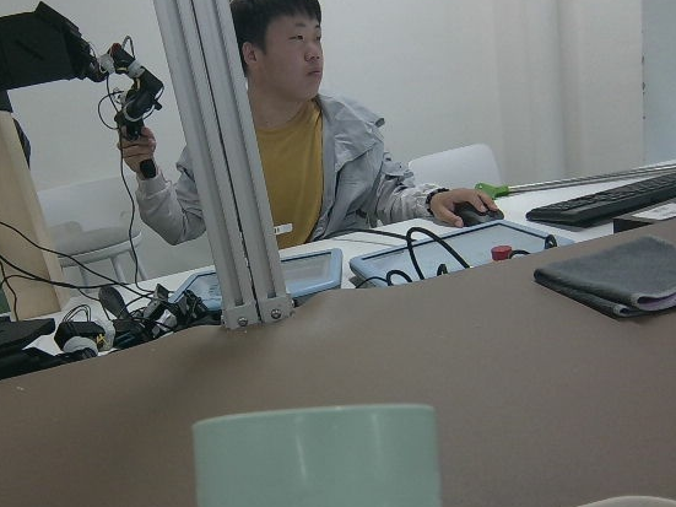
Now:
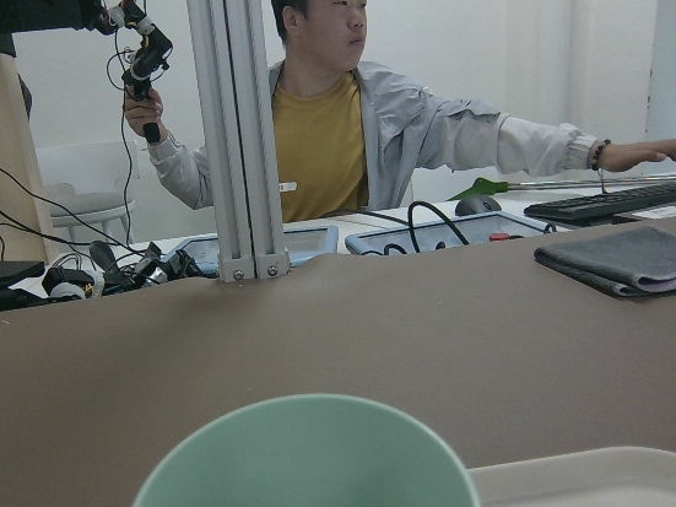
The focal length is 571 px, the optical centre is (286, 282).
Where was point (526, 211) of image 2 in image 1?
[529, 216]
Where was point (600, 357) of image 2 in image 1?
[603, 389]
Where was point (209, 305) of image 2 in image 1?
[216, 355]
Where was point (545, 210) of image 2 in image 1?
[547, 214]
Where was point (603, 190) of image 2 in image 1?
[603, 187]
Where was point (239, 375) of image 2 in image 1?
hidden
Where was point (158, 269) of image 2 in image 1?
[167, 311]
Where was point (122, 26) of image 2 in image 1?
[112, 72]
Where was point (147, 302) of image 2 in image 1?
[157, 356]
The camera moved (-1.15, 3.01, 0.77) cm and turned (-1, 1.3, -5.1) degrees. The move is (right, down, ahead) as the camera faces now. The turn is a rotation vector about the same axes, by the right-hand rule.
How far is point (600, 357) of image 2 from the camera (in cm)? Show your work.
Same point in image 1: (603, 389)
Lens distortion: small
Without the rotation = (603, 389) rotated by (1, -1.3, 5.1) degrees = (575, 404)
Parallax in y = 404 - 357 = 47 px
Pixels from centre = 404 - 282 = 122 px
Depth = (focal length * move down - pixels from centre * move ahead) / parallax = (571 * 3.01 - 122 * 0.77) / 47 = (1718.71 - 93.94) / 47 = 1624.77 / 47 = 34.6 cm
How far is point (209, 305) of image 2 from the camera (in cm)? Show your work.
Same point in image 1: (216, 355)
Lens distortion: small
Without the rotation = (216, 355) rotated by (1, -1.3, 5.1) degrees = (197, 338)
Parallax in y = 338 - 305 = 33 px
Pixels from centre = 338 - 282 = 56 px
Depth = (focal length * move down - pixels from centre * move ahead) / parallax = (571 * 3.01 - 56 * 0.77) / 33 = (1718.71 - 43.12) / 33 = 1675.59 / 33 = 50.8 cm
